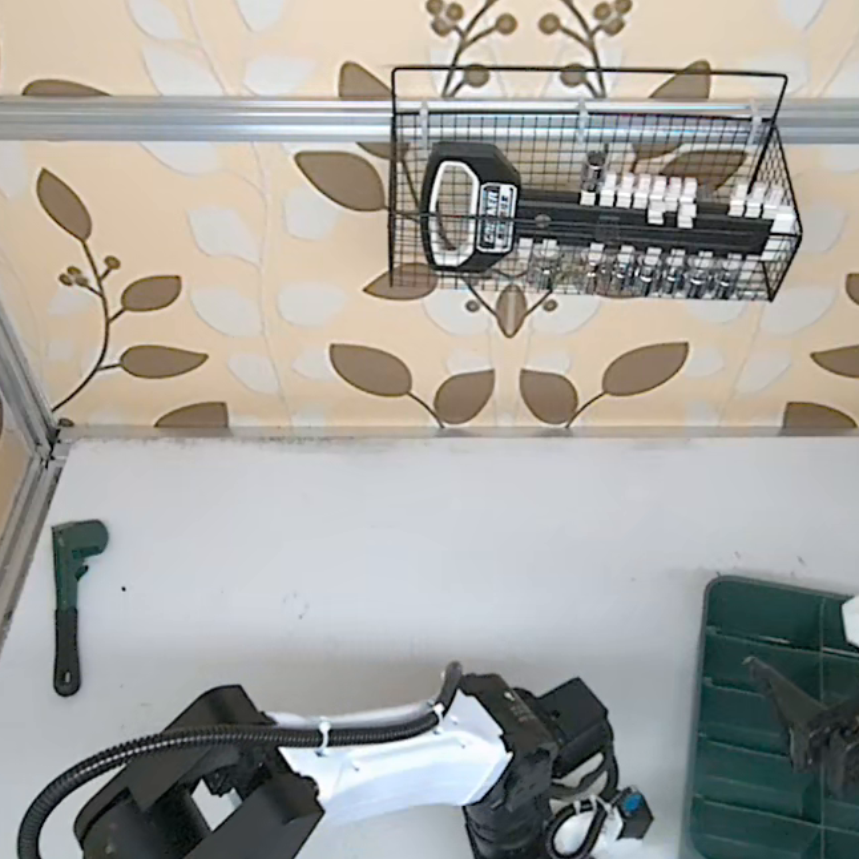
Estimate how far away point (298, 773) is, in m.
0.50
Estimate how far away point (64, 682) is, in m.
1.00
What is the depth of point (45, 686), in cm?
100.4
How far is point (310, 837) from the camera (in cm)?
49.4
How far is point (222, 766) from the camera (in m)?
0.53
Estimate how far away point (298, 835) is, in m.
0.48
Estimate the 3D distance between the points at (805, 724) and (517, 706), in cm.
18.7
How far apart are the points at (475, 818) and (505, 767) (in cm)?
12.8
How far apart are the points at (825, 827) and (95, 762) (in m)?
0.63
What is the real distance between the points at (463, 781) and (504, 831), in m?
0.14
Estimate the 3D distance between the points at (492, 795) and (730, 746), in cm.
32.7
